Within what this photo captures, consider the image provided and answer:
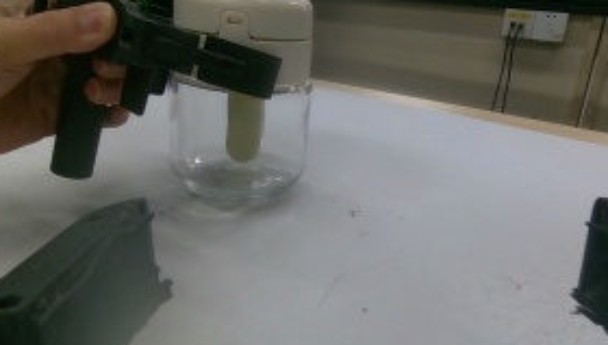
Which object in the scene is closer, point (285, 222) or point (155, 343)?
point (155, 343)

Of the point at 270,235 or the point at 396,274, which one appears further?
the point at 270,235

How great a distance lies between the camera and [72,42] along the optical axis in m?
0.22

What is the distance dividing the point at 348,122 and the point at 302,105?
0.523 feet

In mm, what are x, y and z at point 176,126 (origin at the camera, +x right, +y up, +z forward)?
(-75, 27, 286)

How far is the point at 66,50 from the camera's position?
0.735 ft

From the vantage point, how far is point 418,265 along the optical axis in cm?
23.7

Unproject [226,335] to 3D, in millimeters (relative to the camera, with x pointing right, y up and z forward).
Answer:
(-32, -68, 197)

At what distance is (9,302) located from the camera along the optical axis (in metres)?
0.06

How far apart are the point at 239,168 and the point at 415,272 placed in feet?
0.38

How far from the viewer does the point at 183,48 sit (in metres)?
0.23

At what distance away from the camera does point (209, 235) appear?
268 mm

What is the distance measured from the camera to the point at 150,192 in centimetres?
31.7

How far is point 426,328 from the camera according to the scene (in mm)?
197

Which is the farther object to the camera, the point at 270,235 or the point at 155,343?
the point at 270,235

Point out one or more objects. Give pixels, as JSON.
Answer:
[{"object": "glass jar", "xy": [237, 148]}]

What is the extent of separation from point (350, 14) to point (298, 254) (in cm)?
153.6

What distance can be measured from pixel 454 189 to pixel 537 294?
0.351 ft
